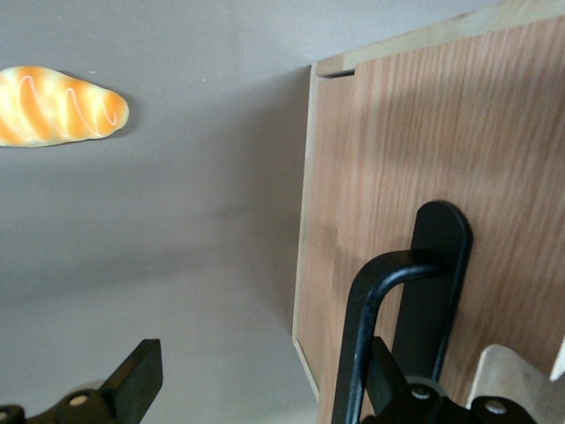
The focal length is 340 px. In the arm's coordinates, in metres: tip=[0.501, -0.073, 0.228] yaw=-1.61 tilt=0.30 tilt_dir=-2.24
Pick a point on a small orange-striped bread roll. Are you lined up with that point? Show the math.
Small orange-striped bread roll: at (57, 106)
Spot straight below the gripper: (221, 198)
Error right in the image: about -0.129 m
Error up in the image: about 0.098 m
Image right, in the arm's axes = (cos(yaw), sin(yaw)) = (cos(-1.61), sin(-1.61)) = (-0.039, -0.999)
Image up, in the arm's axes = (-sin(yaw), cos(yaw)) = (0.999, -0.039)
Move = error right * image right + error up * image up = -0.129 * (-0.039, -0.999) + 0.098 * (0.999, -0.039) = (0.103, 0.125) m
New position = tip + move = (0.501, -0.073) + (0.103, 0.125) = (0.604, 0.052) m
Distance to move = sqrt(0.103^2 + 0.125^2) = 0.162 m
Lined up (within 0.02 m)? 0.162 >= 0.02, so no
